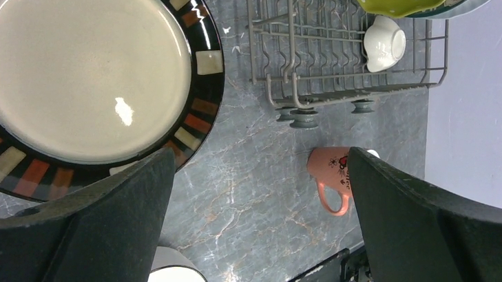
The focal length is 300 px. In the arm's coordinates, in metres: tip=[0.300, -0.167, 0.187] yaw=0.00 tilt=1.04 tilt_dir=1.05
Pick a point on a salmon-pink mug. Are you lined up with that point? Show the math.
Salmon-pink mug: at (328, 158)
Spot straight below the gripper: (146, 133)
Offset right in the picture ~ 0.238 m
Offset up in the picture ~ -0.049 m
Picture right, in the arm's axes = (cos(yaw), sin(yaw)) = (cos(0.00), sin(0.00)) = (1.000, 0.000)
Picture up, in the arm's axes = (-sin(yaw), cos(yaw)) = (0.000, 1.000)
Move = offset right * picture right + offset up * picture up = 0.238 * (1.000, 0.000) + (-0.049) * (0.000, 1.000) = (0.238, -0.049) m
Target = tip + move = (0.300, -0.167) + (0.238, -0.049) = (0.538, -0.216) m
Length of the move = sqrt(0.238**2 + (-0.049)**2) = 0.243 m
Lined up (within 0.02 m)? 0.243 >= 0.02, so no
